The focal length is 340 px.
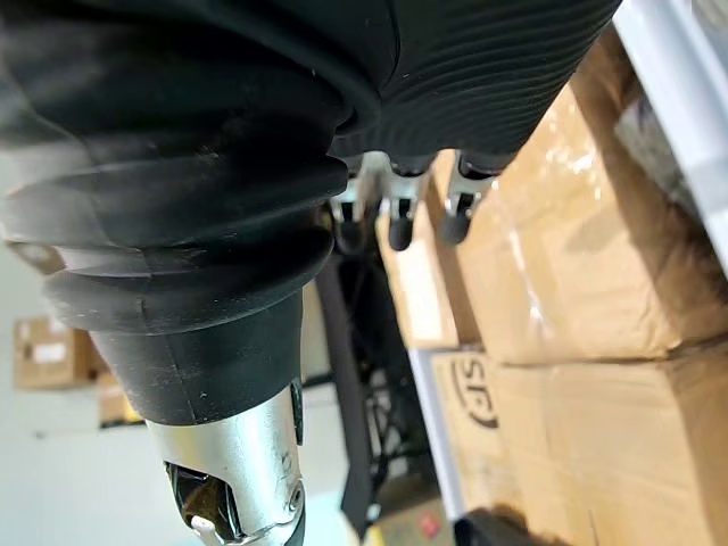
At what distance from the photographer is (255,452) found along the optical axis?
7.9cm

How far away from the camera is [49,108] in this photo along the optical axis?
40mm

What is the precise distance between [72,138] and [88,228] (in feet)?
0.04

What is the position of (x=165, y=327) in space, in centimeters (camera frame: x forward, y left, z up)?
(5.7, 3.2, -0.7)

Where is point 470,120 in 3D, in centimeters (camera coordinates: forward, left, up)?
(7.7, -2.6, 3.7)

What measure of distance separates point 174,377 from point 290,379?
2.6cm

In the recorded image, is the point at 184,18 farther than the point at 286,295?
No

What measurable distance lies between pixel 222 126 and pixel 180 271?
0.078 feet

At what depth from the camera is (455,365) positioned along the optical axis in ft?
1.82

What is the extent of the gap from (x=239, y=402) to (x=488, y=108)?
82 mm

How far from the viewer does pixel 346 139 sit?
3.27 inches

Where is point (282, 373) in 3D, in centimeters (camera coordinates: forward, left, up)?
(7.9, 1.7, -2.0)

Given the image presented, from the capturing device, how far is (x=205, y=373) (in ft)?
0.22

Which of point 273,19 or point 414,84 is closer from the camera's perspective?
point 273,19

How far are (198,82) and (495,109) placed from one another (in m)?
0.06

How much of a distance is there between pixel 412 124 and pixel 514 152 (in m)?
0.04

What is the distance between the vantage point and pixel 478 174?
12.4 cm

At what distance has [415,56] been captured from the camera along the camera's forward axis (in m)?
0.06

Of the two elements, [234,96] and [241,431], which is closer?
[234,96]

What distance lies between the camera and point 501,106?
73 mm

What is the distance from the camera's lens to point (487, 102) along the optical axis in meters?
0.07
